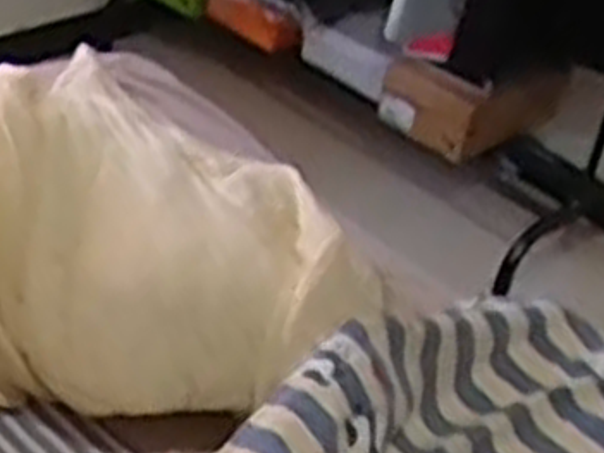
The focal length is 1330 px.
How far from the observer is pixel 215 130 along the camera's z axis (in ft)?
6.844

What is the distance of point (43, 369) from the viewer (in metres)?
1.436

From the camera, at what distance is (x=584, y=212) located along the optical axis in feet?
8.270

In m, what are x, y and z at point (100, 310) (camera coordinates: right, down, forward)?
(-0.212, 0.089, 1.389)

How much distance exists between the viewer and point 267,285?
1424 millimetres

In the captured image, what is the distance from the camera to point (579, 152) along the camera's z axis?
252.3cm

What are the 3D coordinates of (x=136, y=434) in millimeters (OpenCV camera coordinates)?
(-182, 230, 1449)

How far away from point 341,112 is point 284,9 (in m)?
0.249

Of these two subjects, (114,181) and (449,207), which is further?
(449,207)

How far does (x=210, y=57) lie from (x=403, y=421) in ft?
4.951

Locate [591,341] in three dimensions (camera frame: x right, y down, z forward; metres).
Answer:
(0.352, 0.142, 1.661)

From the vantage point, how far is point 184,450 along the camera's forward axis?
1.432 m

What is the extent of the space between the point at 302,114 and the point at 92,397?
1.450 metres

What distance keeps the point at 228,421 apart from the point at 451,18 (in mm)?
1201

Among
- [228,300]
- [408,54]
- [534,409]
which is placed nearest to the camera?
[228,300]

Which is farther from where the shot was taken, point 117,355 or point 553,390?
point 553,390

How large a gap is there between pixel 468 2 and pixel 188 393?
1176 mm

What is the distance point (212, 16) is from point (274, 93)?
0.690 feet

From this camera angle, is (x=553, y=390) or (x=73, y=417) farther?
(x=553, y=390)

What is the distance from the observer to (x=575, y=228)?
2490 mm

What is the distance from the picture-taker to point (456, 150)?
2.519 m

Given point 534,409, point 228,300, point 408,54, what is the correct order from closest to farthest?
1. point 228,300
2. point 534,409
3. point 408,54

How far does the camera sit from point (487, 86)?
2.453 meters
